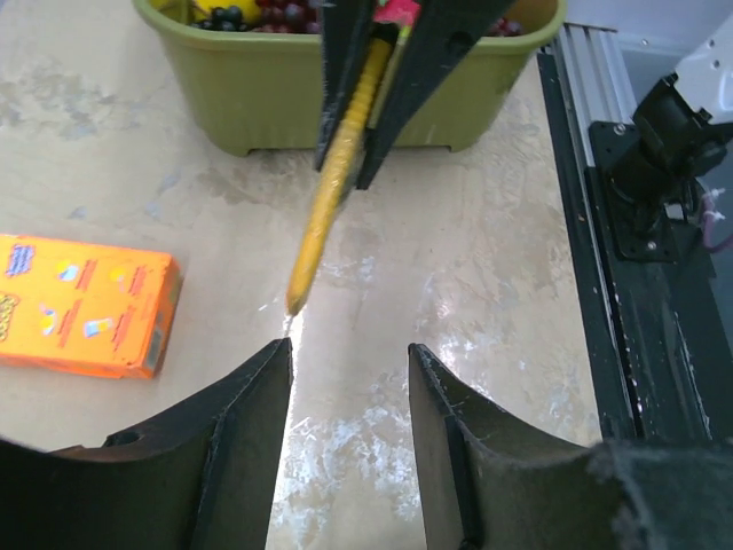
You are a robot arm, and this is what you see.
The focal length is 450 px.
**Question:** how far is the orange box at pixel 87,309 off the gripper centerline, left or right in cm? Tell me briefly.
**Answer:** Something like 22.6 centimeters to the left.

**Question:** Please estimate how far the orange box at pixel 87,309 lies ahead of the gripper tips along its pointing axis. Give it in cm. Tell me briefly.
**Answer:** Roughly 14.4 centimeters ahead of the tips.

